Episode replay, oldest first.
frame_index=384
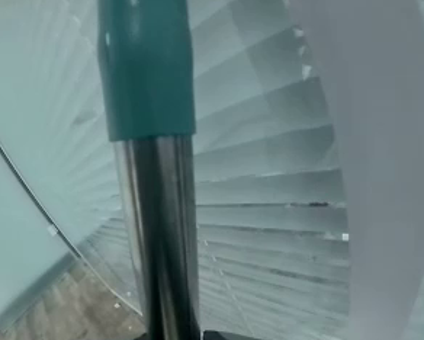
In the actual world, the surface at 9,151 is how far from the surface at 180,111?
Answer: 91.8cm
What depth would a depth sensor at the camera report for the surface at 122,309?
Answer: 83.7cm
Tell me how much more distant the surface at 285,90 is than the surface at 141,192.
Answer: 3.3cm
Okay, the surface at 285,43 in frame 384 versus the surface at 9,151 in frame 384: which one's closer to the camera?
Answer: The surface at 285,43 in frame 384
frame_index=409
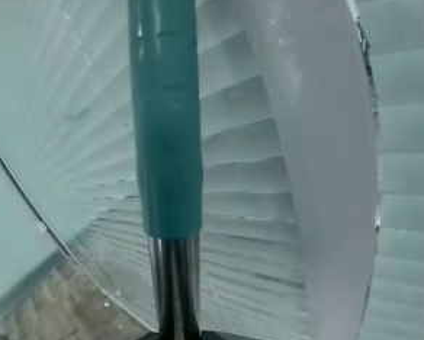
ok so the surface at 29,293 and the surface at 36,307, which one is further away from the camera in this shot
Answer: The surface at 29,293
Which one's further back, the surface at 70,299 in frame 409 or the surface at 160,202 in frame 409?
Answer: The surface at 70,299 in frame 409
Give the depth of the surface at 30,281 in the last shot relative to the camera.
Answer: 127.9cm
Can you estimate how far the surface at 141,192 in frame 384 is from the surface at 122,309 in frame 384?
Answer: 106.5cm
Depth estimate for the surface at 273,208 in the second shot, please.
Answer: 14.0cm
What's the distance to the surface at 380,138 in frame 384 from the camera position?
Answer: 9.1cm
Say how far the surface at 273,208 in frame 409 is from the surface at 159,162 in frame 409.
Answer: 9.0cm
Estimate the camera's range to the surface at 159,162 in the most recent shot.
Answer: 7.7cm
